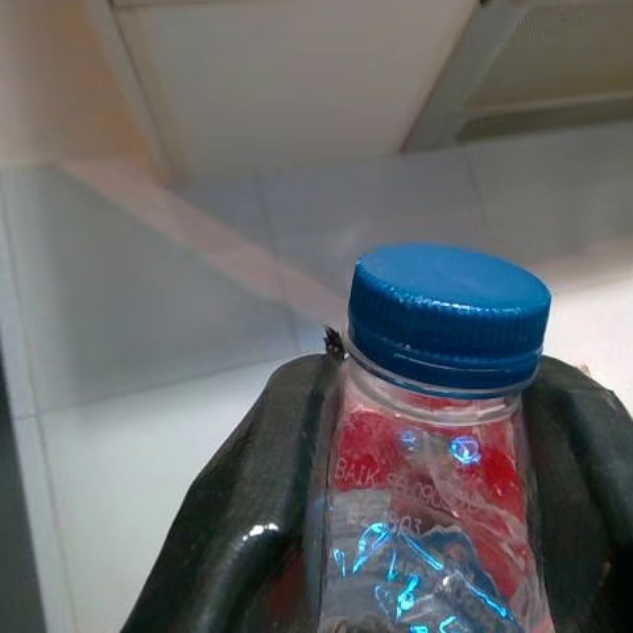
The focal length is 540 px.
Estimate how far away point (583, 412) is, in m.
0.070
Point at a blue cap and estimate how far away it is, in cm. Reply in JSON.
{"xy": [451, 317], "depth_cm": 6.8}
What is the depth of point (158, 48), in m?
0.388
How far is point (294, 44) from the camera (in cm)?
42.4
